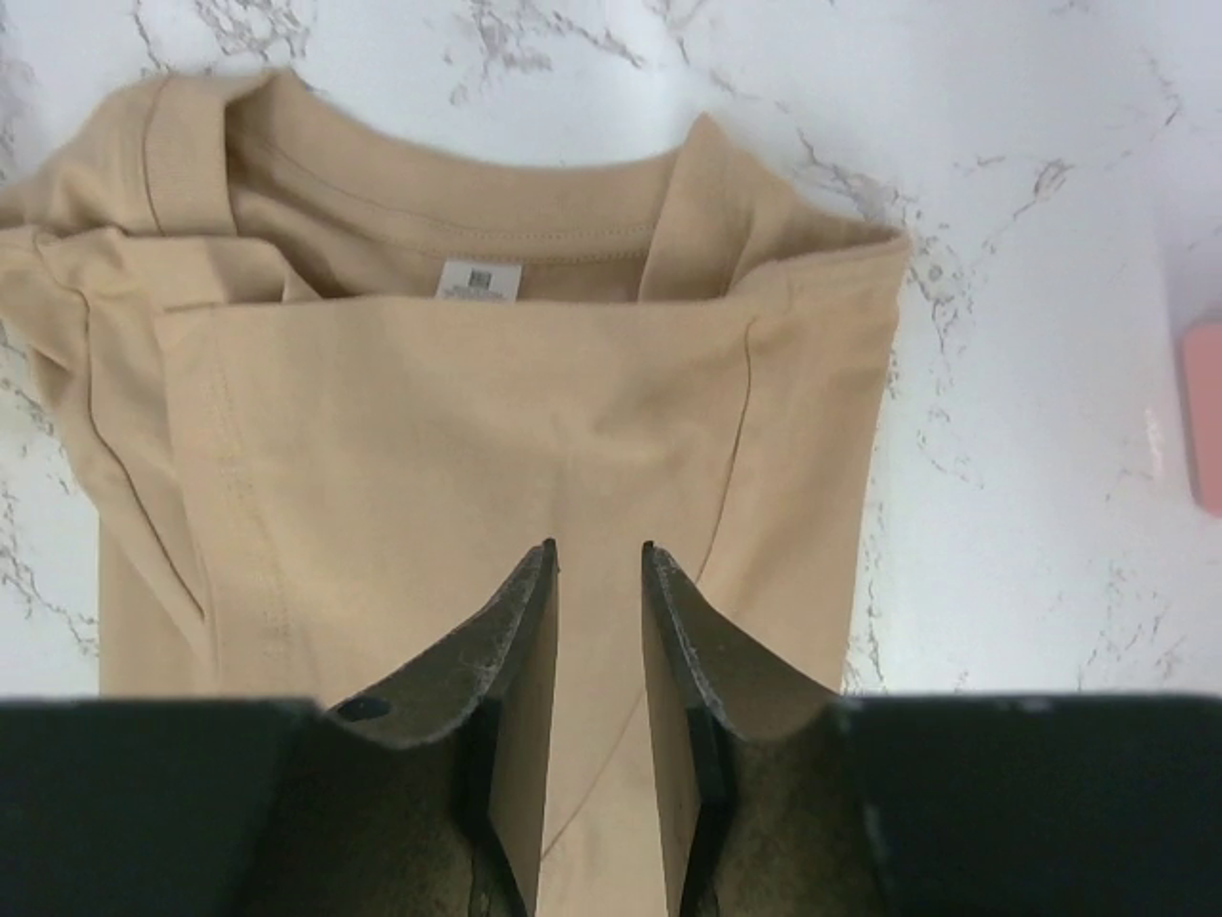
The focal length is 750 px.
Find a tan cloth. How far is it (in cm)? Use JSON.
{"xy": [319, 449], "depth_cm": 23.5}
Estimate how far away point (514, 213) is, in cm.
23.4
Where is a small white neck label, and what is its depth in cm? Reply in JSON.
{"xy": [464, 277], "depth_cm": 23.7}
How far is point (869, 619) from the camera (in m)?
0.241
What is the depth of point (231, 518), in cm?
23.9
